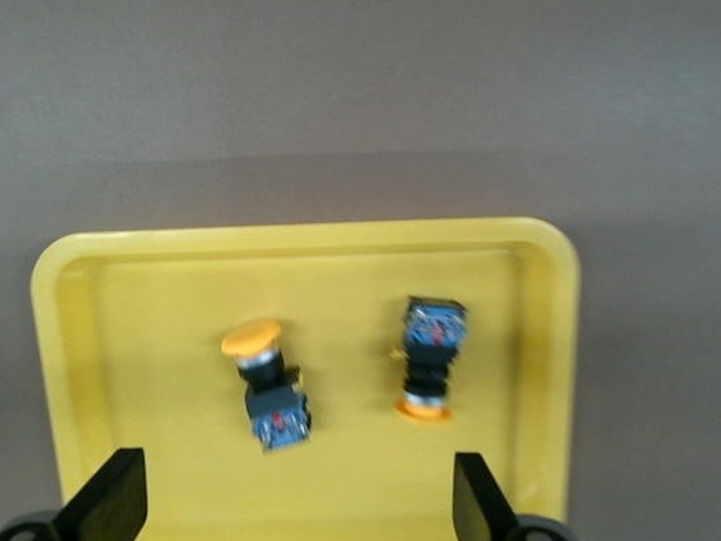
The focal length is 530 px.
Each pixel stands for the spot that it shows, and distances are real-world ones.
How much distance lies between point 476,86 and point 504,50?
0.027 meters

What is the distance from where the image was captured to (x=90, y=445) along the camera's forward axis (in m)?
0.348

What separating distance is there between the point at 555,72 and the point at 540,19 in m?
0.032

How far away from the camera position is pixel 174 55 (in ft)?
1.049

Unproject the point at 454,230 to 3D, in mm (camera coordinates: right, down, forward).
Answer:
(57, -24, 324)

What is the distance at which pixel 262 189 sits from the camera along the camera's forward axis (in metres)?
0.338

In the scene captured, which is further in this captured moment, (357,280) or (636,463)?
(636,463)

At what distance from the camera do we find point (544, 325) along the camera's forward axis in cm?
34.7

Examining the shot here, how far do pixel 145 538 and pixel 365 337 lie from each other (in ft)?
0.729

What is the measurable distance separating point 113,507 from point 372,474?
27.9 cm

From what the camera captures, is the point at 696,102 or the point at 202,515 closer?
the point at 696,102

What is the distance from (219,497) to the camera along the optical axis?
0.378 m

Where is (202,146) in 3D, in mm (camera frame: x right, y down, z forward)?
(-99, -78, 331)

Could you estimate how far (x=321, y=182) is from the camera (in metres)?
0.339

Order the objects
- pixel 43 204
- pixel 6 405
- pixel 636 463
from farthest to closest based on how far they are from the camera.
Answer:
pixel 636 463, pixel 6 405, pixel 43 204

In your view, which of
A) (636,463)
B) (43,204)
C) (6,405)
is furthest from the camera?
(636,463)

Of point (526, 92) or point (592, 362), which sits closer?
point (526, 92)

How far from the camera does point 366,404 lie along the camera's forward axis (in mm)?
369

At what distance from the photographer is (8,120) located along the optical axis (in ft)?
1.055

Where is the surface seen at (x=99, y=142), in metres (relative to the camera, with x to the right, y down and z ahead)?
(-0.164, -0.080, 0.327)

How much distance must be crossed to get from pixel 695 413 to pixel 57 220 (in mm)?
455

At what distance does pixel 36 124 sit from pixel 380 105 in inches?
8.47

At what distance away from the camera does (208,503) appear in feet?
1.241
